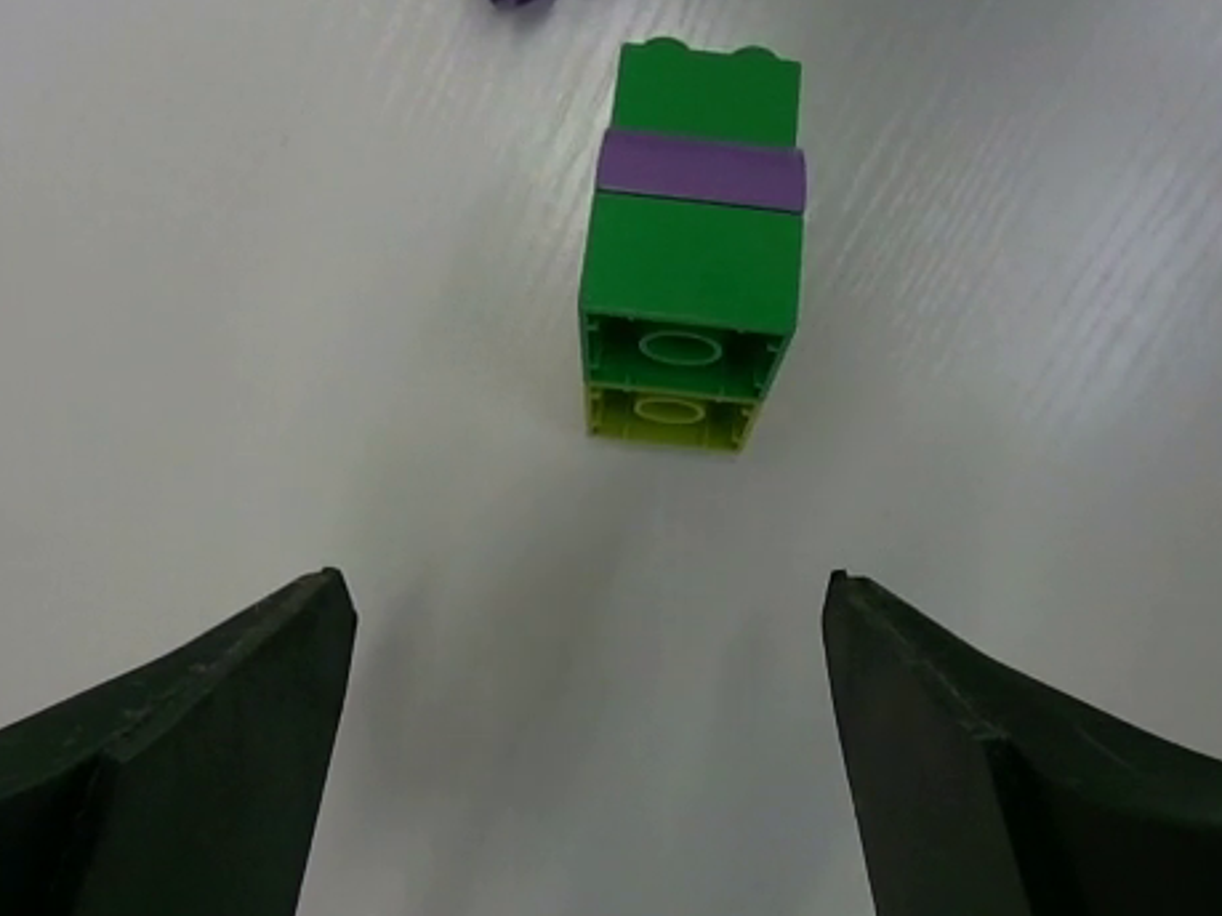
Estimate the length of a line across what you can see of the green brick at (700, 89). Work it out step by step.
True span ≈ 3.0 cm
Edge pixels: (619, 80), (796, 101)
Span in the image = √((796 − 619)² + (101 − 80)²) = 178 px
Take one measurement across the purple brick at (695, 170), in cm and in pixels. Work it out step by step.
True span ≈ 3.1 cm
Edge pixels: (601, 159), (804, 183)
Span in the image = √((804 − 601)² + (183 − 159)²) = 204 px
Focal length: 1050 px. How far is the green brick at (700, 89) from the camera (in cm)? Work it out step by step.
Depth = focal length × true span ÷ span in the image = 1050 × 3.0 ÷ 178 = 17.7 cm
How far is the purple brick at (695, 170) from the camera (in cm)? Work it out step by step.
Depth = focal length × true span ÷ span in the image = 1050 × 3.1 ÷ 204 = 16.0 cm
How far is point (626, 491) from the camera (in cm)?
22.0
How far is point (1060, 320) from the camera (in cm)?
21.1
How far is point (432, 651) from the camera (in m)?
0.228
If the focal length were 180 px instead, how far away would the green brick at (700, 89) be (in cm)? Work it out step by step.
Depth = focal length × true span ÷ span in the image = 180 × 3.0 ÷ 178 = 3.0 cm
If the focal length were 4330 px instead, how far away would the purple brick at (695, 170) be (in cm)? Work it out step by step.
Depth = focal length × true span ÷ span in the image = 4330 × 3.1 ÷ 204 = 65.8 cm
